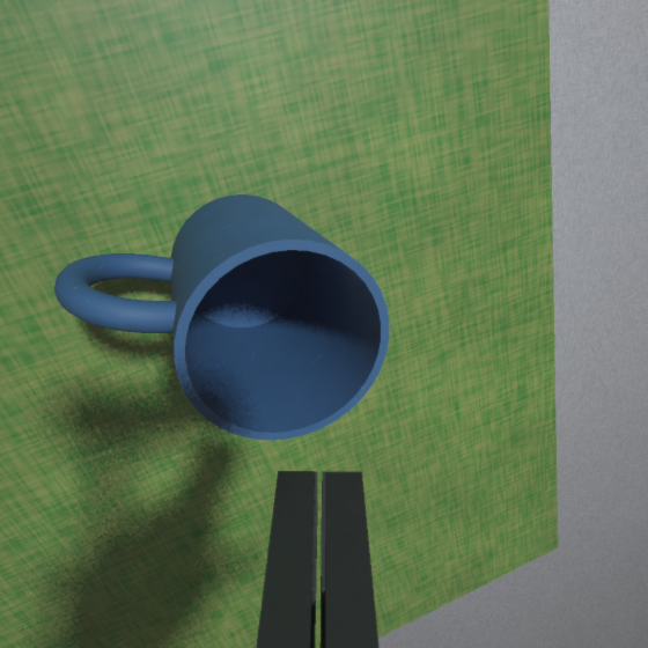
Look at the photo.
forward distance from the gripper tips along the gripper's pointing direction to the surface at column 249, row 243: 5.0 centimeters
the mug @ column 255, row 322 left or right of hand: left
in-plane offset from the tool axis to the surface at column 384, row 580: right: 4.6 centimeters, down: 24.2 centimeters
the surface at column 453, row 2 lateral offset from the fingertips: right: 5.8 centimeters
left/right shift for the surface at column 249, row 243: left: 2.0 centimeters
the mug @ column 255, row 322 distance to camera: 23.3 centimeters
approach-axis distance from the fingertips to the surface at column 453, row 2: 17.3 centimeters
